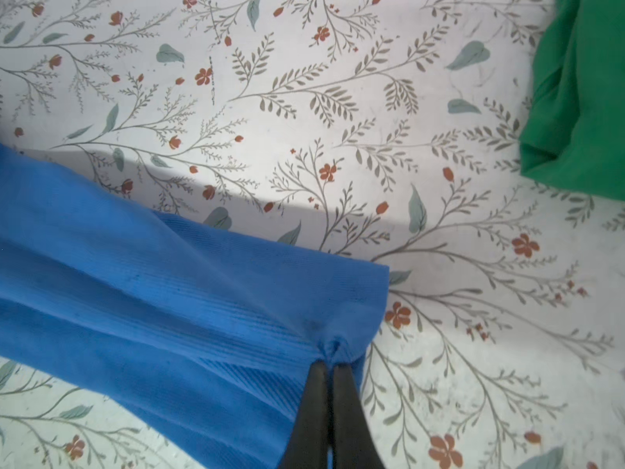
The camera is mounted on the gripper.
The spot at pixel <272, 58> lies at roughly 8.8 in from the camera.
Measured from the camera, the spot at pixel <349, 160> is 7.6 in away.
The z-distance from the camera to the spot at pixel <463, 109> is 7.1 in.
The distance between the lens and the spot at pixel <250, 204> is 8.1 in.
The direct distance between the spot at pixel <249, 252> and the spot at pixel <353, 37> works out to 7.1 in.
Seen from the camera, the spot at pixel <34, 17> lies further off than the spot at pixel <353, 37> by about 3.5 in.
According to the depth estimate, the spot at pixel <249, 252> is 7.5 in from the camera.
